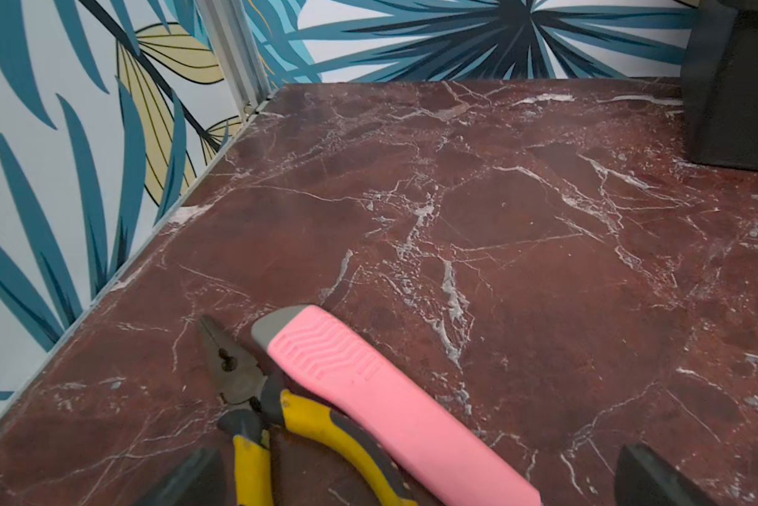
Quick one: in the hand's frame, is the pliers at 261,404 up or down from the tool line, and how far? The gripper should go 2.5 in down.
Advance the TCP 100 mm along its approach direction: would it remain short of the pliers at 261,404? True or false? False
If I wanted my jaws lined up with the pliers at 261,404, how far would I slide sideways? Should be 2.8 in to the left.
